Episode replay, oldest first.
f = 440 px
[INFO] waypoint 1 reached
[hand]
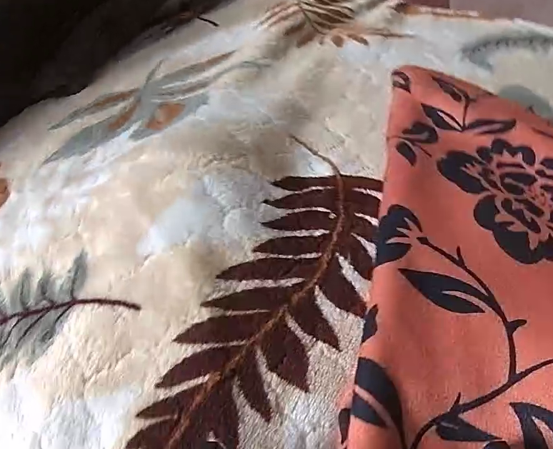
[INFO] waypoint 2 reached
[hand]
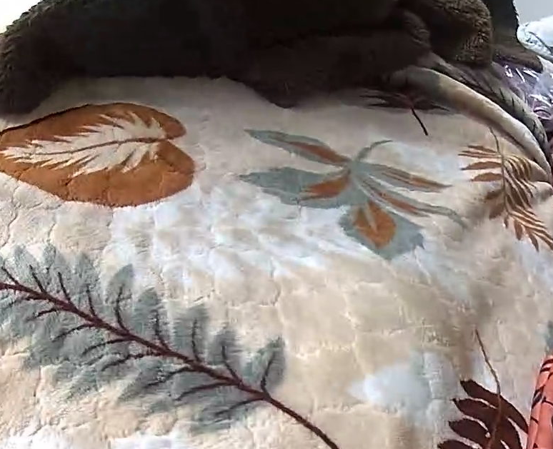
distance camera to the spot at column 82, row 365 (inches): 6
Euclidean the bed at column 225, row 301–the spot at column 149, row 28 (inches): 9
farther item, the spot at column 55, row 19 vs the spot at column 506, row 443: spot at column 55, row 19
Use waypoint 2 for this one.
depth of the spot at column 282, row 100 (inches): 15
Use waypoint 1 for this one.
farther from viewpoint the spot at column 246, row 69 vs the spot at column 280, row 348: spot at column 246, row 69
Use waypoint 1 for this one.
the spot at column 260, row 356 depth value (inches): 6
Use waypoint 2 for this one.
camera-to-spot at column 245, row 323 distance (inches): 8
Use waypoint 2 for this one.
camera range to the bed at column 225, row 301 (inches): 8
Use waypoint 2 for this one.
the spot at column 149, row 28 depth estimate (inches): 12
